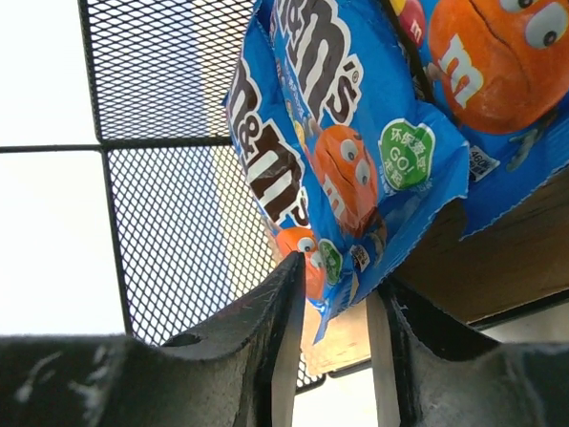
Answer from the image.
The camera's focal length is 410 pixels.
Input: how far from the blue candy bag seen at (x=352, y=141) are the gripper tips right now
In mm, please.
Output: 57
